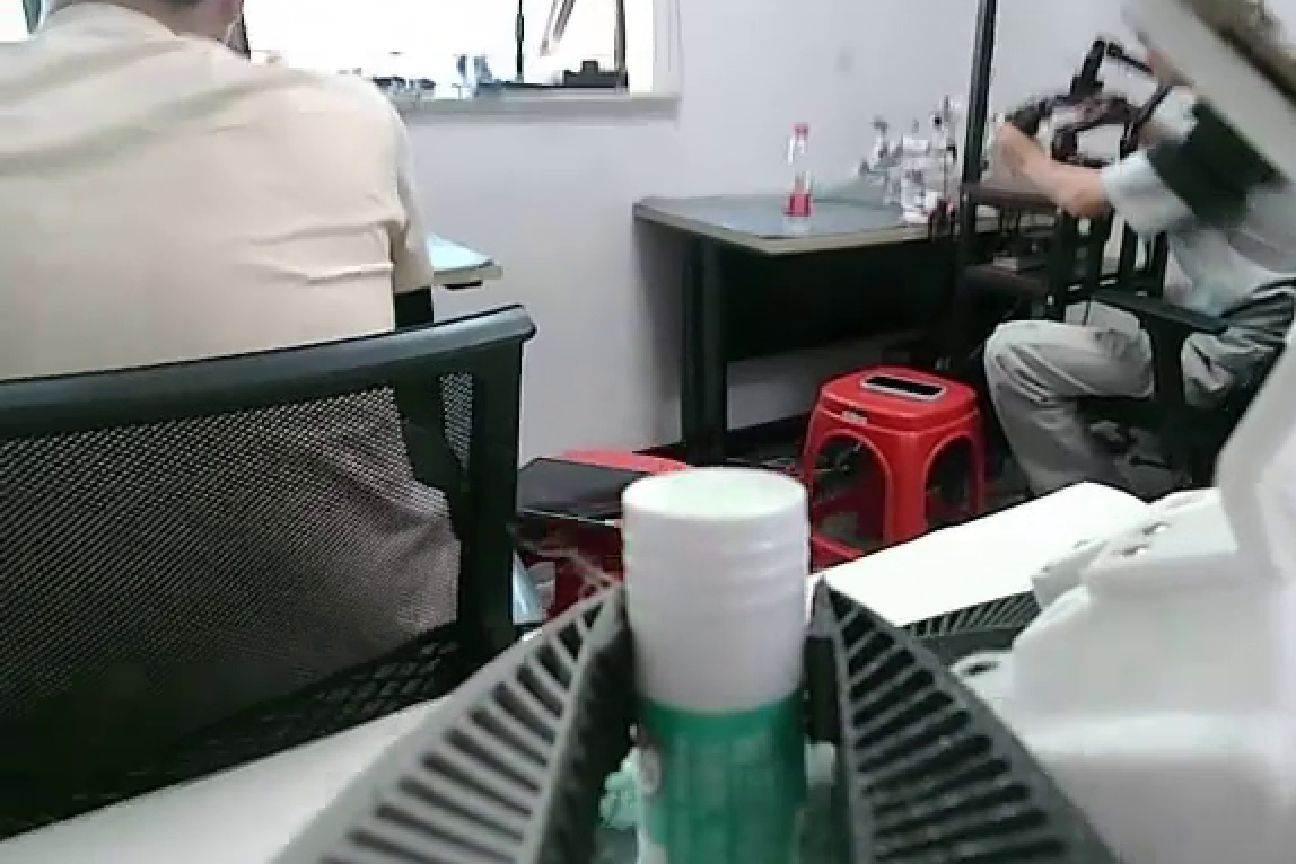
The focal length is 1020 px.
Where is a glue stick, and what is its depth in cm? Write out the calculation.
Pixel: (714, 540)
Edge pixels: (640, 710), (800, 710)
Apparent span = 800 − 640 = 160 px
Real span ≈ 1.9 cm
Distance = focal length × real span ÷ apparent span = 1020 × 1.9 ÷ 160 = 12.1 cm
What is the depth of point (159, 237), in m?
0.699
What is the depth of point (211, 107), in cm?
72.8
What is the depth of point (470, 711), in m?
0.101
